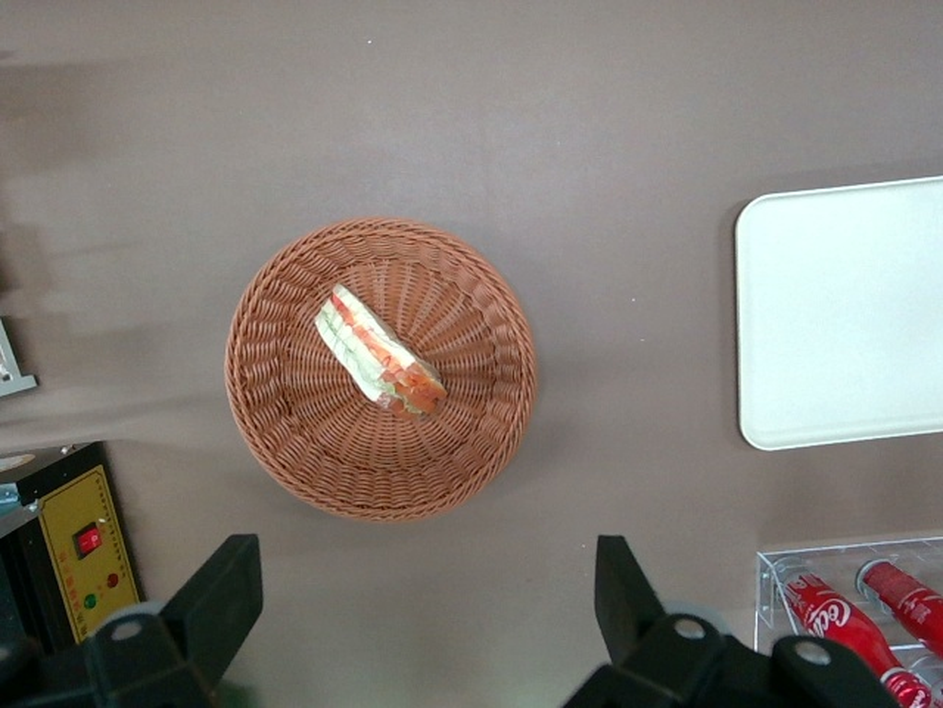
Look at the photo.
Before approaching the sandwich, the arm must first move 6.7 cm left and 0.7 cm up.
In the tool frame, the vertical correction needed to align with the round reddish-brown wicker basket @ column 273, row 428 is 8.1 cm down.
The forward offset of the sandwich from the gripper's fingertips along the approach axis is 32.8 cm.
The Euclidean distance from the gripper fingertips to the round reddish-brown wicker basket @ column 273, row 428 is 44.7 cm.
